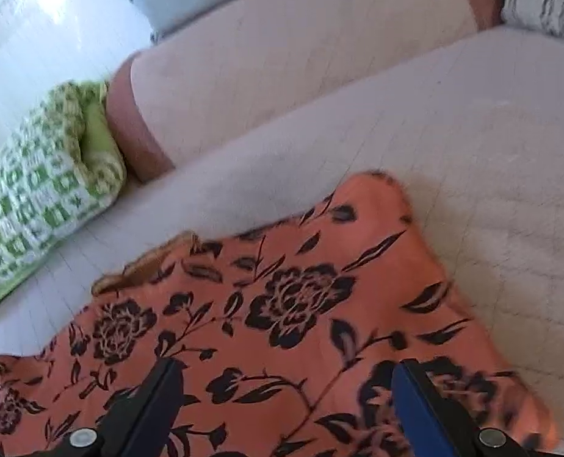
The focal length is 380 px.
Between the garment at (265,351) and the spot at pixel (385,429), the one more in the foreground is the spot at pixel (385,429).
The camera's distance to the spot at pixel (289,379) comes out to eight inches.
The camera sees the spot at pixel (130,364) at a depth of ten inches.
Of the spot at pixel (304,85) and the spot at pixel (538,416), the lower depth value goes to the spot at pixel (538,416).
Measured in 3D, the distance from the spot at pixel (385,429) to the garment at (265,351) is four inches.
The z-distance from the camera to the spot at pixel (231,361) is nine inches.
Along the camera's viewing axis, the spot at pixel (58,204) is twenty-one inches out.
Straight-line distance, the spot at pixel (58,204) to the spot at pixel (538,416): twenty-five inches.
